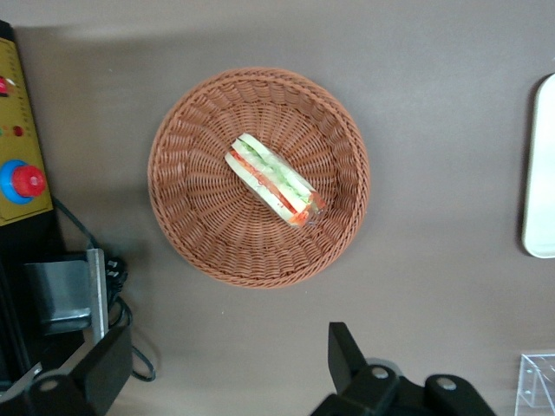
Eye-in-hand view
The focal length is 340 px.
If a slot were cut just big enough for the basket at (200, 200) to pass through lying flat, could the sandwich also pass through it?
yes
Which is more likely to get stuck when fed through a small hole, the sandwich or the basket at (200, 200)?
the basket
